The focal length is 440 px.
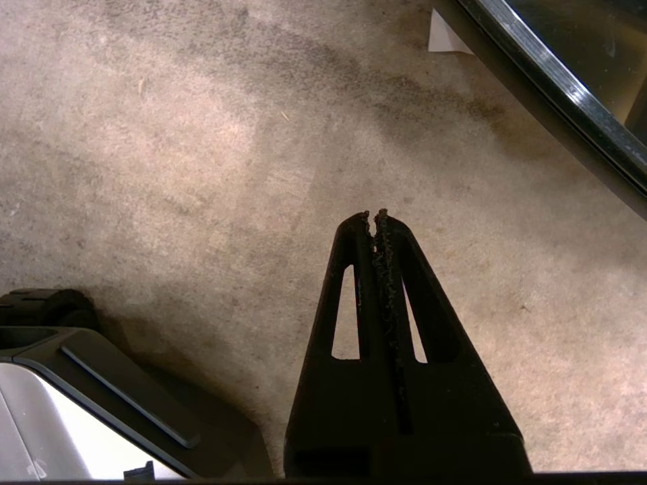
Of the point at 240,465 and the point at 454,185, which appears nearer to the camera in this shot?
the point at 240,465

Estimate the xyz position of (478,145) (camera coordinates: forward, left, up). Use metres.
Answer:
(0.501, -0.179, 0.113)

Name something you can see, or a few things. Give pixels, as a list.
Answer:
- dark glass table (639,108)

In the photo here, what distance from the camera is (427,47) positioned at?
1.604ft

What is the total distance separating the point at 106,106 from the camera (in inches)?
20.06

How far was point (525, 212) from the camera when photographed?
51.0 cm

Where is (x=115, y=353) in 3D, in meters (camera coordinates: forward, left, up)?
(0.364, 0.171, -0.092)

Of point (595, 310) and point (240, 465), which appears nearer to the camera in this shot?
point (240, 465)

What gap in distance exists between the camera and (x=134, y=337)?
0.54 meters

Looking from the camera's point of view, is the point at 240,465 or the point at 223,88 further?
the point at 223,88

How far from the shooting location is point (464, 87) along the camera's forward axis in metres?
0.49

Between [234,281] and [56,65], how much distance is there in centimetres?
32.1

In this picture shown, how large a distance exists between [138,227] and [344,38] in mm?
325

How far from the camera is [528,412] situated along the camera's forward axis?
21.28 inches

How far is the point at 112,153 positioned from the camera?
517mm

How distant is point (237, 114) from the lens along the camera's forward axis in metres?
0.51

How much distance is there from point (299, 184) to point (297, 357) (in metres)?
0.21

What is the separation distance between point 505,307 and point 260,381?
31.4cm
